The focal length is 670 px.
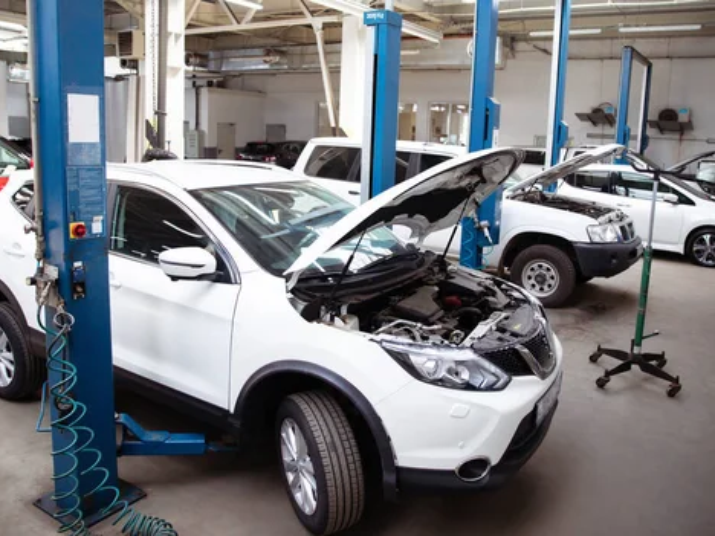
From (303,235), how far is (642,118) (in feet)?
37.4

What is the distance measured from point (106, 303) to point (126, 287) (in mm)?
559

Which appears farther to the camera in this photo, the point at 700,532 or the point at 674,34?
the point at 674,34

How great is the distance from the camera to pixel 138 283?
3.29m

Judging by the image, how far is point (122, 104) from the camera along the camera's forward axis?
1278 centimetres

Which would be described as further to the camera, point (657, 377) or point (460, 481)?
point (657, 377)

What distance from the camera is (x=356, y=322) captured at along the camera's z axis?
9.26 ft

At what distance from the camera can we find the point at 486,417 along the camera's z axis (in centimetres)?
246

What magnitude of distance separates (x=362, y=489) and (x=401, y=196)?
1.19m

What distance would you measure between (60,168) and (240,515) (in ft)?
5.36

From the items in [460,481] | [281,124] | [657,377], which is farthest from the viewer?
[281,124]

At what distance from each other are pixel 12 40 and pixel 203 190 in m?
17.9

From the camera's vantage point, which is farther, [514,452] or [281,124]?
[281,124]

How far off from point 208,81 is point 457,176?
66.0 ft

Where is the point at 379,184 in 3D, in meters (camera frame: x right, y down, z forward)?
(0.17, -0.63, 4.96)

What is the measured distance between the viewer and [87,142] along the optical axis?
2.62m

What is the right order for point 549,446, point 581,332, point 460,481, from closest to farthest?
point 460,481 < point 549,446 < point 581,332

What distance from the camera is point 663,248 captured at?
9672 mm

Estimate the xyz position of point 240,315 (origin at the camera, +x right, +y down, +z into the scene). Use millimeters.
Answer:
(-500, 203, 2875)

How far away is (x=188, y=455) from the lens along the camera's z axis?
338 centimetres

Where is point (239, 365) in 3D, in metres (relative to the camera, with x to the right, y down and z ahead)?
(-0.51, 0.42, 2.90)

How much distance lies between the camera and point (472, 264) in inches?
234

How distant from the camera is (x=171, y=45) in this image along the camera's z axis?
901 cm
